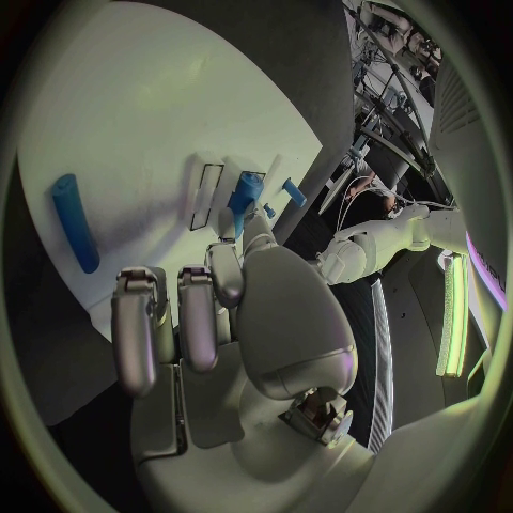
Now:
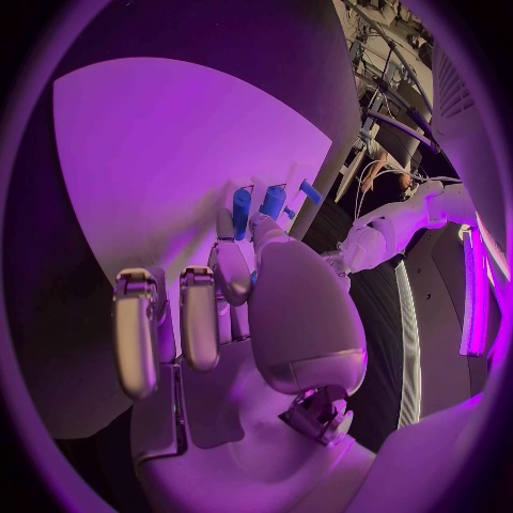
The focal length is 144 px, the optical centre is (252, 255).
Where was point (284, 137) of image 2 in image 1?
[270, 122]
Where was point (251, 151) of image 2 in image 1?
[228, 126]
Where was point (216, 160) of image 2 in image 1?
[182, 126]
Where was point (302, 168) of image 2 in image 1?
[288, 164]
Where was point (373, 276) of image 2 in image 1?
[350, 291]
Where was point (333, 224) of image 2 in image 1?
[315, 236]
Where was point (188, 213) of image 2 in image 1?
[143, 185]
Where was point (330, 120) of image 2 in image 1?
[323, 122]
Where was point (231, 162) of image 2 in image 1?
[201, 133]
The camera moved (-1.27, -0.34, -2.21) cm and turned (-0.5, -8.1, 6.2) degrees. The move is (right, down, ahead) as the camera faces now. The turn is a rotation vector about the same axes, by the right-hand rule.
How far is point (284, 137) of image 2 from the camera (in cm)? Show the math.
In image 1: (270, 122)
Lens distortion: too large to triangulate
Depth ≈ 13.5 cm
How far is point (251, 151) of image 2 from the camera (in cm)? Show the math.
In image 1: (228, 126)
Lens distortion: too large to triangulate
Depth ≈ 11.5 cm
